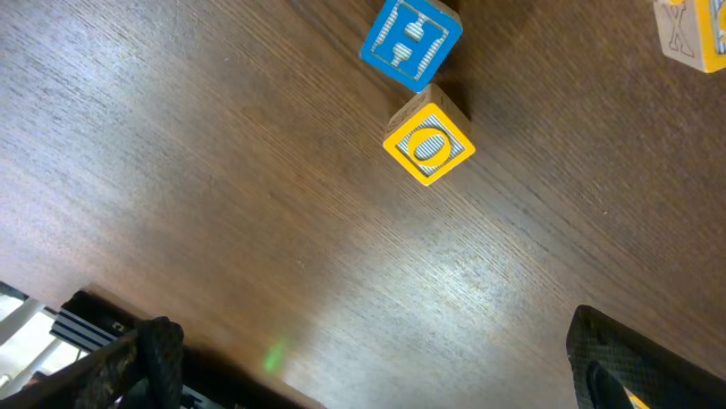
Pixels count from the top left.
the blue-topped block at (416,30) distance along gripper axis (m): 0.082
the blue-topped block at (416,30) left or right of hand: right
vertical aim offset for the blue-topped block at (416,30), gripper frame (m): up: 0.071
